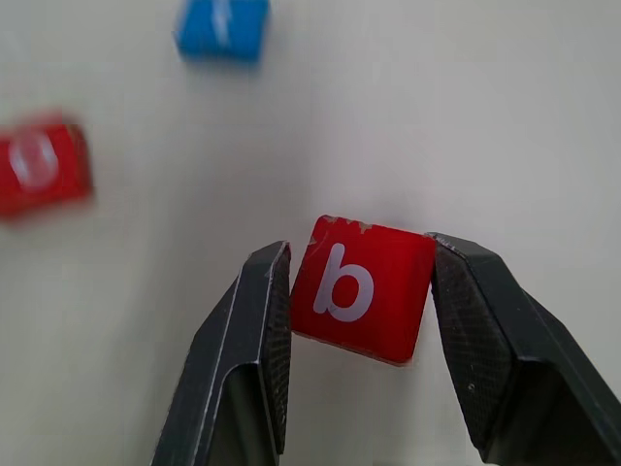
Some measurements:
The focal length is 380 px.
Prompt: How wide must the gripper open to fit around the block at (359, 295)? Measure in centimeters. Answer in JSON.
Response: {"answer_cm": 3.2}

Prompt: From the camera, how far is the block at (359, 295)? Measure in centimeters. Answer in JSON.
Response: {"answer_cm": 9.3}

